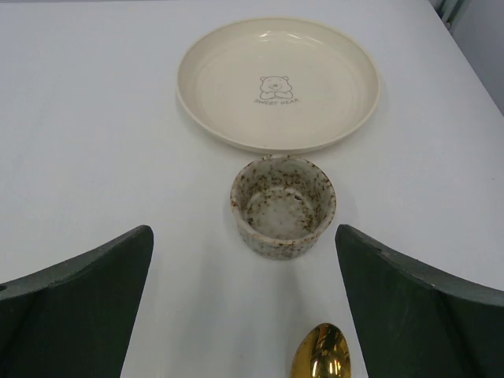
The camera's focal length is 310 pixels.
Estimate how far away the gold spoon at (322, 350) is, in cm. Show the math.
True size: about 2.9 cm
Opposite edges: (297, 350), (348, 350)
Size in the image = 348 - 297 = 51 px
Depth = focal length * true size / size in the image = 310 * 2.9 / 51 = 17.6 cm
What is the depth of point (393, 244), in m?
0.23
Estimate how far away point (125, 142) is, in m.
0.29
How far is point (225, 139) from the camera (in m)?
0.26
